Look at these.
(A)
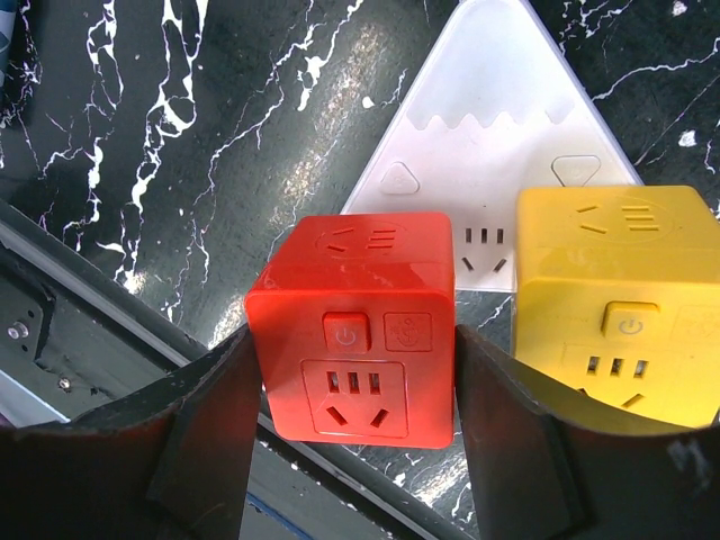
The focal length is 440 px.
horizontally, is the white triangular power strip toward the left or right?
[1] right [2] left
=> 1
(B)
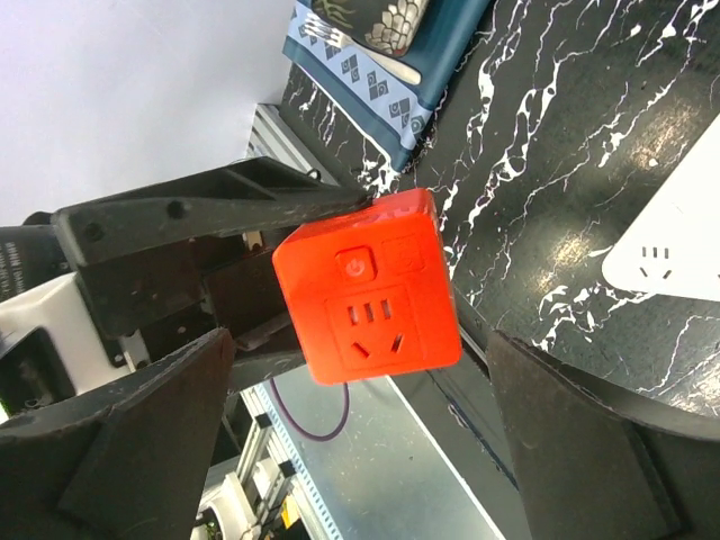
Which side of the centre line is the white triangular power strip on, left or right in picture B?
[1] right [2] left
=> 1
